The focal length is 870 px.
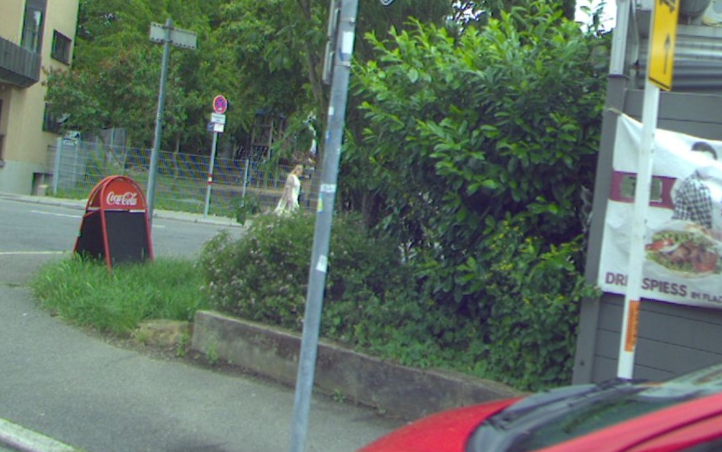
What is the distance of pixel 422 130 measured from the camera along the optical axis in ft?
18.3

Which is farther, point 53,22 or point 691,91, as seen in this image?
point 53,22

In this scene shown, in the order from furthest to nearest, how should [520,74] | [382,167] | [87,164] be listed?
[87,164] > [382,167] > [520,74]

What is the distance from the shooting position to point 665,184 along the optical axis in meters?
4.62

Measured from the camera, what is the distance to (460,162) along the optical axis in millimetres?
5462

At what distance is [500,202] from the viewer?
5.85 metres

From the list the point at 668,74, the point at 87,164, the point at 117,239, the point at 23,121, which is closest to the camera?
the point at 668,74

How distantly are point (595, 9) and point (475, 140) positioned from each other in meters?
1.22

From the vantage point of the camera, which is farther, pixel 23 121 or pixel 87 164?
pixel 23 121

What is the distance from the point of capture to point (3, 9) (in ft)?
104

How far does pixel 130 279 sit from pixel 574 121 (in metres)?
4.48

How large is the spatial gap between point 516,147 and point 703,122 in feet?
3.82

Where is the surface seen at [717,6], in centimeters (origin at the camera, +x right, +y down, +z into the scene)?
(280, -166, 652)

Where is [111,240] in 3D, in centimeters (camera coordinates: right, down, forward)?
(-236, 13, 853)

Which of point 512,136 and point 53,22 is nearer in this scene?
point 512,136

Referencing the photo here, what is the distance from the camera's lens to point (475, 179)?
5.47 meters

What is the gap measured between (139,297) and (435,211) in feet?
8.68

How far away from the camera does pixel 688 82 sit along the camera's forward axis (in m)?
5.64

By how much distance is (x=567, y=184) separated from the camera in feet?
18.1

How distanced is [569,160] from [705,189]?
1.03m

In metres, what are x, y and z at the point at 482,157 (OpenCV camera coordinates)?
(0.78, -0.42, 5.43)

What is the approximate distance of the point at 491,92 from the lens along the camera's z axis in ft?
18.7

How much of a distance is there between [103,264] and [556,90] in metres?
5.19
